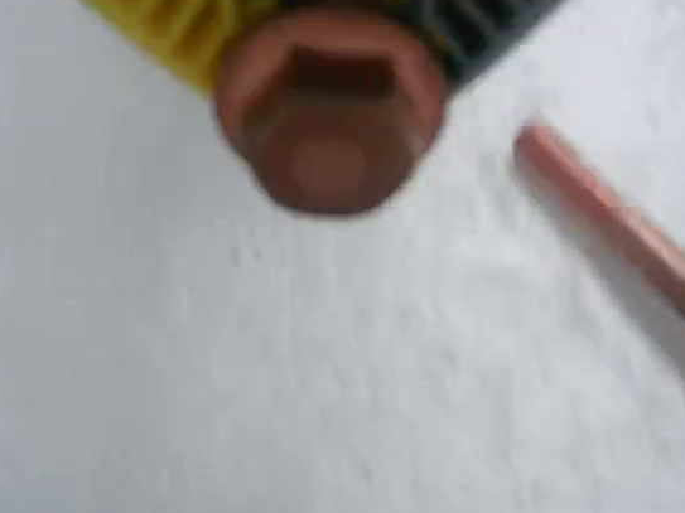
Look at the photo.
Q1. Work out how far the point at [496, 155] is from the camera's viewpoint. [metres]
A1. 0.241 m

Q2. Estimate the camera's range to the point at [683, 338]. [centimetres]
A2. 25.9 cm

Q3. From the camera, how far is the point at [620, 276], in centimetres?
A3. 25.3 cm

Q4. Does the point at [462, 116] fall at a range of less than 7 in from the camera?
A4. Nope

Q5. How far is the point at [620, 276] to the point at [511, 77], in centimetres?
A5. 9.9 cm

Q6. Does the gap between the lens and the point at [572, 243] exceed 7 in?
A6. Yep

